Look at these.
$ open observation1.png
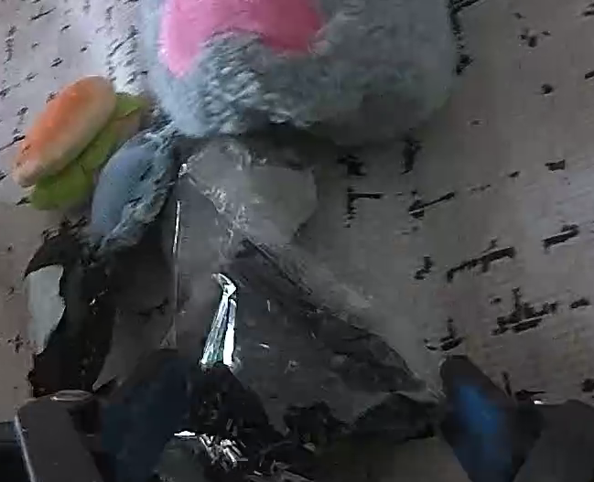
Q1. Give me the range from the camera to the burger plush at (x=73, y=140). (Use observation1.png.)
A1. 21.9 cm

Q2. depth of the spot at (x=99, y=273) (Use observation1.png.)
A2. 18.2 cm

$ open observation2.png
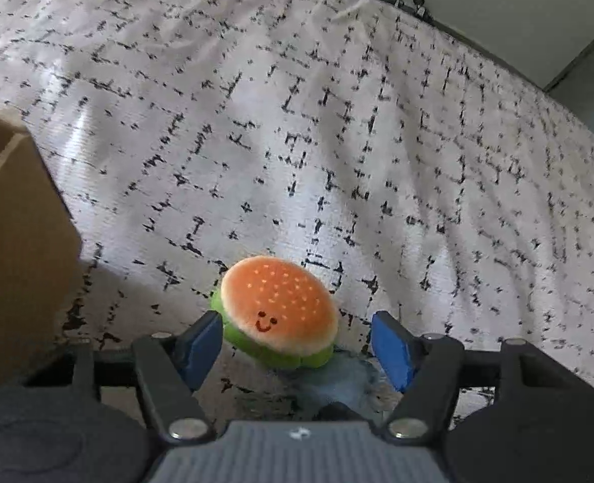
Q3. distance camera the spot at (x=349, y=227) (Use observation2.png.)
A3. 22.0 cm

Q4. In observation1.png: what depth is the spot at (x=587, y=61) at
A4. 16.3 cm

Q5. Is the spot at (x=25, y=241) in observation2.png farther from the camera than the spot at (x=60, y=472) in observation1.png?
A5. yes

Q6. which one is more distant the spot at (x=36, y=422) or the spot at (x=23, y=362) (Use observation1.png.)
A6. the spot at (x=23, y=362)

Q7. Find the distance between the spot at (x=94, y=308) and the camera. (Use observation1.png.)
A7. 18.2 cm

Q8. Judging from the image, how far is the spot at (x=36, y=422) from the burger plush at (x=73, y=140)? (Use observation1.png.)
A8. 15.1 cm

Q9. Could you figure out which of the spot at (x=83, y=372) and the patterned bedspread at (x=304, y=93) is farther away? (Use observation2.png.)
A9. the patterned bedspread at (x=304, y=93)

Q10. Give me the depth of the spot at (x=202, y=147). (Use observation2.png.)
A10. 22.1 cm

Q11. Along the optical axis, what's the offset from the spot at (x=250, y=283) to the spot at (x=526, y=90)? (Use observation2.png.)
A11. 18.9 cm

